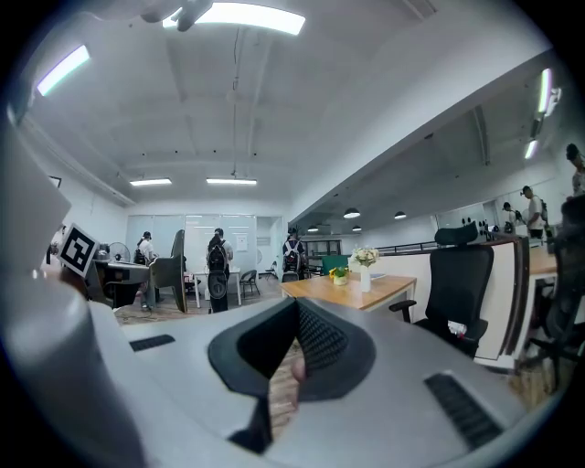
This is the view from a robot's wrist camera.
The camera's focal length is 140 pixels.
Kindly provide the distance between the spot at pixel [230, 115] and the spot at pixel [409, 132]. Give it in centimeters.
308.4
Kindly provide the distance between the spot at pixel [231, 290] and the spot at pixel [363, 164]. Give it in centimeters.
433.2
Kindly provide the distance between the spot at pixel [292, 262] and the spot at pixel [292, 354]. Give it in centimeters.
144.7
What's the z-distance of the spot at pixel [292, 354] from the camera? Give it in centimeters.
118.2
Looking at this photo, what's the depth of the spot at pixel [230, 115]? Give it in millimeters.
2181
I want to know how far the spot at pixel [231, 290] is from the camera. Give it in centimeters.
364.2
